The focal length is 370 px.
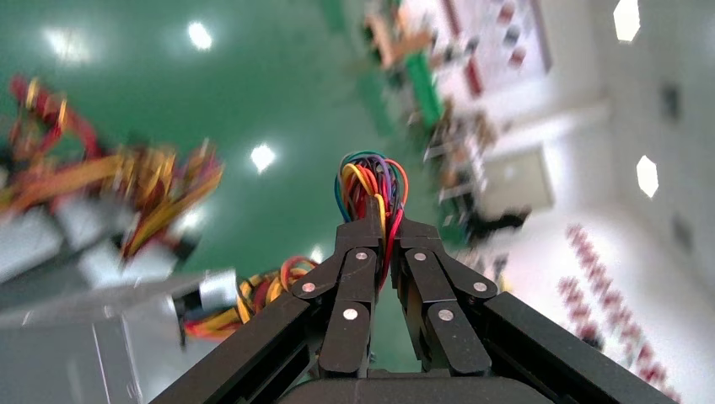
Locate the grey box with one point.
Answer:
(84, 337)

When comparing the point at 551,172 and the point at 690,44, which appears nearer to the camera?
the point at 690,44

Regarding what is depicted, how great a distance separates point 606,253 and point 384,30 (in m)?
4.762

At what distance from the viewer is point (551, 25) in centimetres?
569.5

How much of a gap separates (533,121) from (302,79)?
4.738m

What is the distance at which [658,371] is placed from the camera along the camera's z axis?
165.84 inches

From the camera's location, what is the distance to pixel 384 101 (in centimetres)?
502.5

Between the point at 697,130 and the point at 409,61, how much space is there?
3623 millimetres

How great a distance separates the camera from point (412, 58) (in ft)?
17.424

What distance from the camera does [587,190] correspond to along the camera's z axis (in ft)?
21.173

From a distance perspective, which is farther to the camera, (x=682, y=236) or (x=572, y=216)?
(x=572, y=216)

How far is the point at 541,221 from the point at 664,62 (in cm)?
294.6

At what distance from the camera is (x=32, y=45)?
4.288ft

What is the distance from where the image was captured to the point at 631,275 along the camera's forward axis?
5.232 m

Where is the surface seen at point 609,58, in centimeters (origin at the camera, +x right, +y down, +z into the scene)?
(380.9, -226.1, 556.4)

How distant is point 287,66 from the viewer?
287.1 centimetres

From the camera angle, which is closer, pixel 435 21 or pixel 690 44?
pixel 690 44

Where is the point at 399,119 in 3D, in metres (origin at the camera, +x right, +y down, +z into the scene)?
(0.590, -1.297, 5.526)
